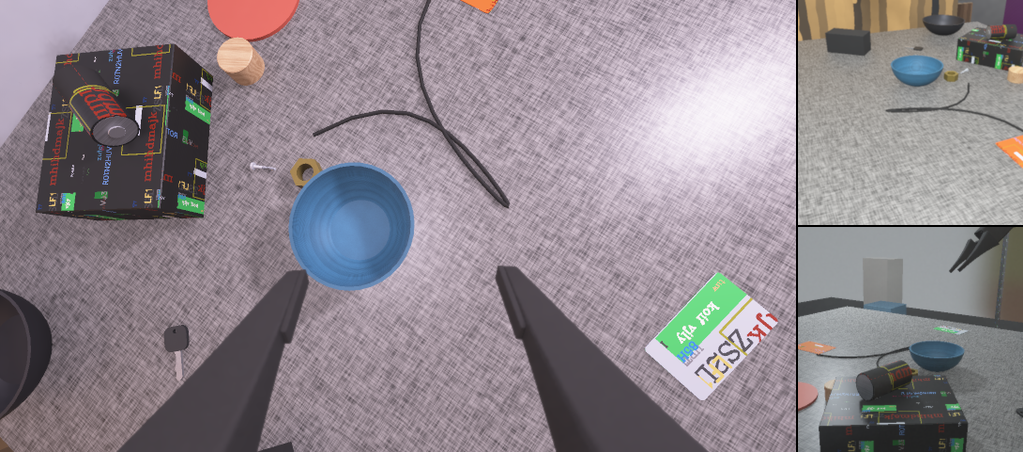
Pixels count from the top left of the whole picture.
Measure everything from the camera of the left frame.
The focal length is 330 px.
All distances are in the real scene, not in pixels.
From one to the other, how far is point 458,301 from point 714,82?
0.947 feet

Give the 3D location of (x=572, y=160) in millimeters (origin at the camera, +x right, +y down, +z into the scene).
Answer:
(153, -56, 285)

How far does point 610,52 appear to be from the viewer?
0.29 meters

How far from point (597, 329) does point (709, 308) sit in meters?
0.09

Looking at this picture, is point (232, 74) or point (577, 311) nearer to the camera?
point (577, 311)

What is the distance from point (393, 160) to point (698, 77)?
10.75 inches

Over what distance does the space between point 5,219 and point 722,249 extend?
688 millimetres

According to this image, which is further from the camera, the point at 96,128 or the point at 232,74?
the point at 232,74

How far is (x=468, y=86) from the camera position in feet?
1.00

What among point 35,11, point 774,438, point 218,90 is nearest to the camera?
point 774,438

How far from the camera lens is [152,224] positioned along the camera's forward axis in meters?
0.33

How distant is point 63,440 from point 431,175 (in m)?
0.43

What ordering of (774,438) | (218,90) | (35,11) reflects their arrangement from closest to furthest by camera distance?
1. (774,438)
2. (218,90)
3. (35,11)

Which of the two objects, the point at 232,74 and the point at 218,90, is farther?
the point at 218,90

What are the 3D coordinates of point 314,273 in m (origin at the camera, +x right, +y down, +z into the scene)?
(-0.068, 0.038, 0.263)

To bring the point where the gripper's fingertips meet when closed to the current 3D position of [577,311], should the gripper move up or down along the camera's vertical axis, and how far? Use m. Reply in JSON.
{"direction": "down", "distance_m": 0.054}

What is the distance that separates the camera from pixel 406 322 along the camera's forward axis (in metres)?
0.28

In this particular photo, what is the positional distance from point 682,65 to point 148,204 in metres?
0.47

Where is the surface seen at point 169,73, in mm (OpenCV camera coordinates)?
(-201, -133, 285)

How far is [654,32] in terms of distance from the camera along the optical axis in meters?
0.29

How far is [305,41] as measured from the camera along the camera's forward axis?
33.2 centimetres

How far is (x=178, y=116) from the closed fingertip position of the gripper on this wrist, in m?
0.29

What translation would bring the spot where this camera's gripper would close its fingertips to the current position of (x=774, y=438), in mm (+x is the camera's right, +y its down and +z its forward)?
(278, 140, 128)

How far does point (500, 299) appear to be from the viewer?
278 mm

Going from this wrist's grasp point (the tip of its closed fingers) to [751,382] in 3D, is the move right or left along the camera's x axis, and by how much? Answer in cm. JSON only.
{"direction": "right", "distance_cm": 26.8}

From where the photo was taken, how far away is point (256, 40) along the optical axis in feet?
1.11

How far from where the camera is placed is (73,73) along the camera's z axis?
0.26 metres
